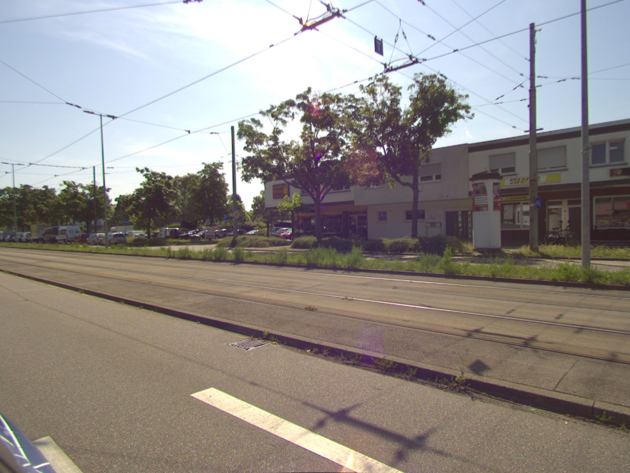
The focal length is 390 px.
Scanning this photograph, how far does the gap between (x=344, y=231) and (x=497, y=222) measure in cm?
1876

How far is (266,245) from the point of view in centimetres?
3127

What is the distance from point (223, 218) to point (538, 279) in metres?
42.2

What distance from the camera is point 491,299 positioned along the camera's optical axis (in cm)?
782

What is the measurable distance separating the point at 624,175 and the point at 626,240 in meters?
4.55

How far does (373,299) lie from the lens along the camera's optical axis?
324 inches

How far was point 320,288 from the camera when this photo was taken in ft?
32.2

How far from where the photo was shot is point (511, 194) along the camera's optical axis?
27680 mm

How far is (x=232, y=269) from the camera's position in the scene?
51.2ft

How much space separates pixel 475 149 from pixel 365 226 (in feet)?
41.1

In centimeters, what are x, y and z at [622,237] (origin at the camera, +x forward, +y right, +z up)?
(2354, 1866, -2)

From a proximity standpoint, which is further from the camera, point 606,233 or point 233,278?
point 606,233

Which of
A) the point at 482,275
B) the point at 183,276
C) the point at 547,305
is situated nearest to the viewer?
the point at 547,305

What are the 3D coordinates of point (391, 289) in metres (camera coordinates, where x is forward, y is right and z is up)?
(9.63, 1.89, -1.26)

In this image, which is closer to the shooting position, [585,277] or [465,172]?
[585,277]

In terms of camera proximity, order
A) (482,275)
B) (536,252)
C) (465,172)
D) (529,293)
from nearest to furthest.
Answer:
(529,293) < (482,275) < (536,252) < (465,172)

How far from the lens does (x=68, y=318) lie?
24.7 feet

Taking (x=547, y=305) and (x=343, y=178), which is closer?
(x=547, y=305)

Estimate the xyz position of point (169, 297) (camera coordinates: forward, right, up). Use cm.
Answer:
(926, -340, -138)

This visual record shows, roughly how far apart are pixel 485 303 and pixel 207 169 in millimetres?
46168

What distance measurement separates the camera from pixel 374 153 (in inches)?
886

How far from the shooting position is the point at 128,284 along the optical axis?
1196 centimetres

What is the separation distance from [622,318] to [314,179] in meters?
22.2
